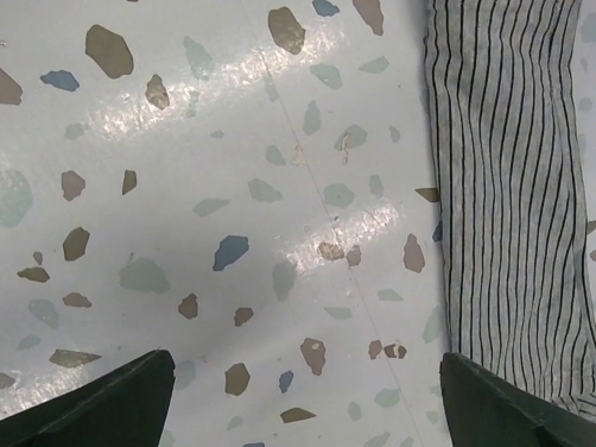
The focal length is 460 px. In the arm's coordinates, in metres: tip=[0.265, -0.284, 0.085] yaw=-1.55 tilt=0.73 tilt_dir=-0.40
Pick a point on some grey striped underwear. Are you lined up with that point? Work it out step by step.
Grey striped underwear: pixel (499, 51)
Spot straight below the gripper: (258, 312)
Offset right in the picture ≈ 0.125 m
Offset up in the picture ≈ 0.125 m
Picture right, in the arm's axes = (cos(yaw), sin(yaw)) = (cos(-1.55), sin(-1.55)) = (0.021, -1.000)
Picture up, in the arm's axes = (-sin(yaw), cos(yaw)) = (1.000, 0.021)
Move = offset right × picture right + offset up × picture up = 0.125 × (0.021, -1.000) + 0.125 × (1.000, 0.021) = (0.128, -0.122) m
Goal = tip + move = (0.265, -0.284) + (0.128, -0.122) = (0.393, -0.406) m
Distance to move = √(0.128² + (-0.122)²) = 0.177 m
Lined up (within 0.02 m)? 0.177 ≥ 0.02, so no
